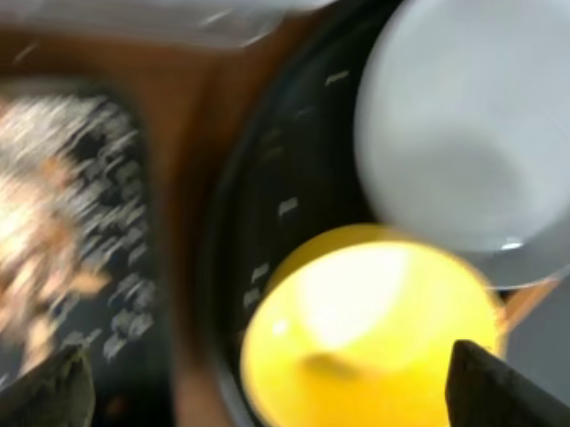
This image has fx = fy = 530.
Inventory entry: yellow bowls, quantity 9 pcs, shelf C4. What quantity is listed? 9 pcs
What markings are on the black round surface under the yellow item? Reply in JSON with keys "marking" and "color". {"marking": "short dashes", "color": "white"}
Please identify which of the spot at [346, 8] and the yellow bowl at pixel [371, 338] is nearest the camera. The spot at [346, 8].
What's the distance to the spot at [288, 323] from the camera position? 0.288m.
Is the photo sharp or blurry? The photo is blurry.
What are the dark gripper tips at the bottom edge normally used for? They are used for grasping and holding objects.
